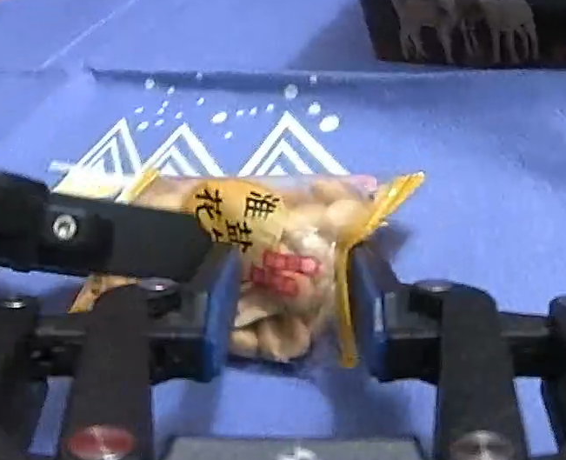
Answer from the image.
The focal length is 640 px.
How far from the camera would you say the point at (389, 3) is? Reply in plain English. Maybe 9.4 in.
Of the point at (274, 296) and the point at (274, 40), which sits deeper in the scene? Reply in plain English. The point at (274, 40), it's more distant.
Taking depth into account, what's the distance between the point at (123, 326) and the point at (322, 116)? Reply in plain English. Just about 6.5 in.
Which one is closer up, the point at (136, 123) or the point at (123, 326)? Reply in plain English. The point at (123, 326) is in front.
